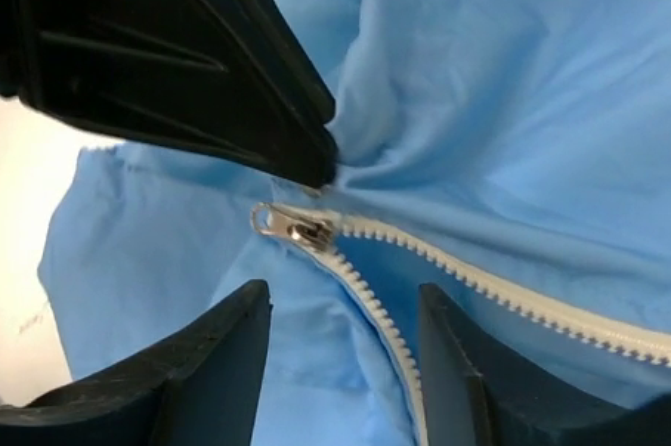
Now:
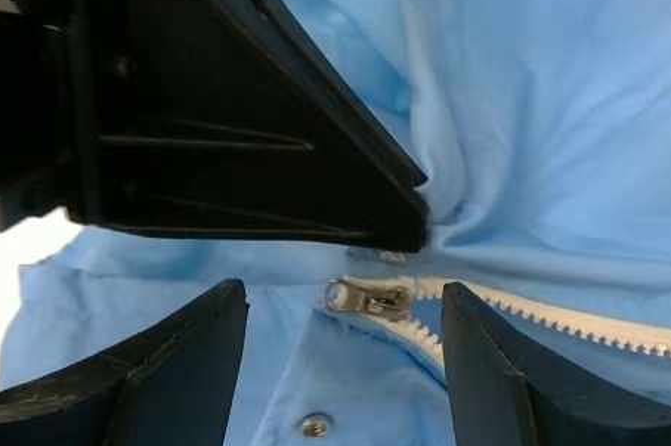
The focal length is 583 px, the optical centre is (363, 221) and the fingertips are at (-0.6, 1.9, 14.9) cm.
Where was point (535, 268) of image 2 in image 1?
[453, 225]
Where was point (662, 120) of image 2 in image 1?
[642, 91]
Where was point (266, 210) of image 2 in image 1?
[190, 123]
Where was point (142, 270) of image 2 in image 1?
[174, 171]
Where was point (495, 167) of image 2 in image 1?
[434, 116]
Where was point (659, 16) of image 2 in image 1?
out of view
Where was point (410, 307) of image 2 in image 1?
[334, 241]
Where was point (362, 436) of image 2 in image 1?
[296, 356]
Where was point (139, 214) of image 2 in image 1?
[76, 108]
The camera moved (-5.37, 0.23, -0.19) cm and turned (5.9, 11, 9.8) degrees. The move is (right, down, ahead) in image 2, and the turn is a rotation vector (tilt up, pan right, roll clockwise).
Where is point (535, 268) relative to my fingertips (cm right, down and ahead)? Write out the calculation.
In image 1: (453, 225)
Lens distortion: small
Without the rotation = (453, 225) rotated by (-5.9, -11, -9.8) degrees = (345, 279)
Disparity in x = 345 − 535 = -190 px
Pixels from centre = 345 − 363 = -18 px
Depth = (focal length × move right − pixels from centre × move ahead) / disparity = (583 × (-5.37) − (-18) × (-0.19)) / (-190) = (-3130.71 − 3.42) / (-190) = -3134.13 / (-190) = 16.5 cm
Right of the camera = (x − centre x) × depth / focal length = (535 − 363) × 16.5 / 583 = 4.9 cm
Down from the camera = (y − centre y) × depth / focal length = (268 − 221) × 16.5 / 583 = 1.3 cm
From the fingertips = (right, down, depth) − fingertips = (4.9, 1.3, 16.5) − (-0.6, 1.9, 14.9) = (5.5, -0.6, 1.6) cm
Between the fingers? no
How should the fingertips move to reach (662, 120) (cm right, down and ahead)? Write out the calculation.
In image 1: (642, 91)
Lens distortion: small
Without the rotation = (642, 91) rotated by (-5.9, -11, -9.8) degrees = (493, 127)
Disparity in x = 493 − 662 = -169 px
Pixels from centre = 493 − 363 = 130 px
Depth = (focal length × move right − pixels from centre × move ahead) / disparity = (583 × (-5.37) − 130 × (-0.19)) / (-169) = (-3130.71 − (-24.7)) / (-169) = -3106.01 / (-169) = 18.4 cm
Right of the camera ≈ 9.6 cm
Down from the camera ≈ -3.2 cm
From the fingertips = (right, down, depth) − fingertips = (9.6, -3.2, 18.4) − (-0.6, 1.9, 14.9) = (10.2, -5.1, 3.5) cm
Between the fingers? no
